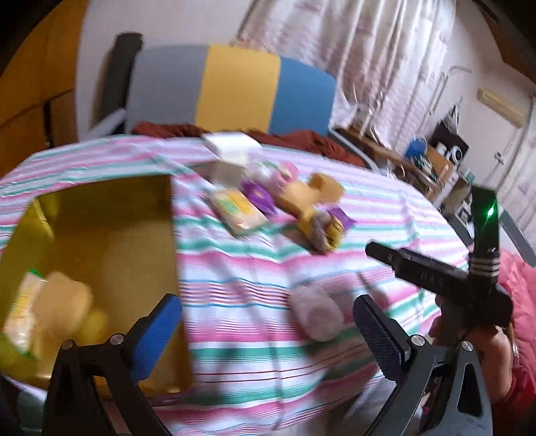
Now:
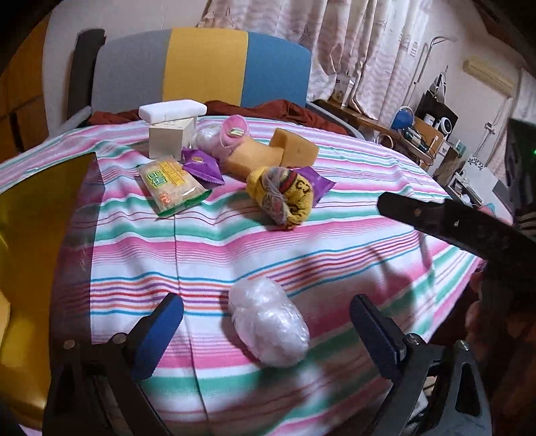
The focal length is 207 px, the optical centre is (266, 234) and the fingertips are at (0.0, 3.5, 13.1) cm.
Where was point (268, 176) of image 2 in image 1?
[316, 218]
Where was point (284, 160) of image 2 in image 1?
[321, 199]
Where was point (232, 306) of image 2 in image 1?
[293, 303]
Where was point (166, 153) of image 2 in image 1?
[230, 183]
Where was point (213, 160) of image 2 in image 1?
[269, 195]
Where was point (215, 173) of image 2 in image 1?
[271, 207]
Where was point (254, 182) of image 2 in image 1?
[306, 221]
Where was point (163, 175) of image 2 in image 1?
[236, 205]
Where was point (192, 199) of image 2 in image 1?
[256, 226]
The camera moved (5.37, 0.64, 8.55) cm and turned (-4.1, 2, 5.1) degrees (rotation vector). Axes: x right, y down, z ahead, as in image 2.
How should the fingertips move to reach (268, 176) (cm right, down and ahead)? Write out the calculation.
Match in image 1: (316, 218)
Lens distortion: small
Corrected for the turn = (316, 218) rotated by (4.1, -2, -5.1) degrees = (307, 199)
Shift in x = 307 - 268 = 39 px
Pixels from centre = 307 - 266 = 41 px
Depth = (focal length * move right - pixels from centre * move ahead) / shift = (207 * 5.37 - 41 * 8.55) / 39 = (1111.59 - 350.55) / 39 = 761.04 / 39 = 19.5 cm
Right of the camera = (x - centre x) * depth / focal length = (268 - 266) * 19.5 / 207 = 0.2 cm
Down from the camera = (y - centre y) * depth / focal length = (176 - 234) * 19.5 / 207 = -5.5 cm
Offset = (right, down, depth) - fingertips = (0.2, -5.5, 19.5) - (0.0, 3.5, 13.1) = (0.2, -9.0, 6.4) cm
Would closing now pinch that exact spot? no
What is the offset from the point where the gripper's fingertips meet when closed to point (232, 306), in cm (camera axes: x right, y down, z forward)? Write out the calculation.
Match in image 1: (293, 303)
Lens distortion: too large to triangulate
Depth ~ 12.9 cm
Right of the camera ~ -2.2 cm
Down from the camera ~ 4.7 cm
Offset = (right, down, depth) - fingertips = (-2.2, 4.7, 12.9) - (0.0, 3.5, 13.1) = (-2.2, 1.2, -0.2) cm
Would closing now pinch that exact spot? maybe
